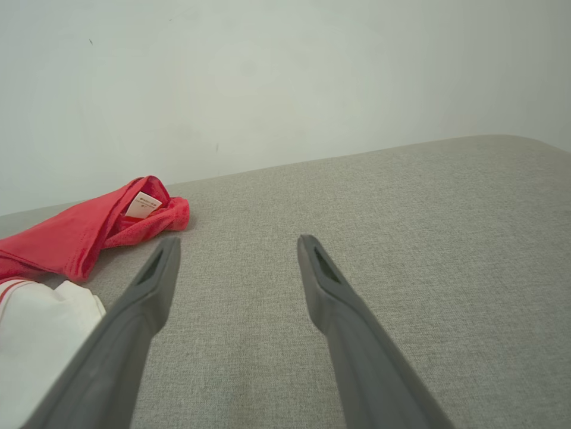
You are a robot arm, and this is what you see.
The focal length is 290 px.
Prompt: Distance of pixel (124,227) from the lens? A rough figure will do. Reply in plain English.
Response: The camera is 27 centimetres from pixel (124,227).

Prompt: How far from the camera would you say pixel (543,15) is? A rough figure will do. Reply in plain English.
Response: Maybe 54 centimetres.

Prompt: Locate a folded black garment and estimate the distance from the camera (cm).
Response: I can't tell, because I don't see any folded black garment.

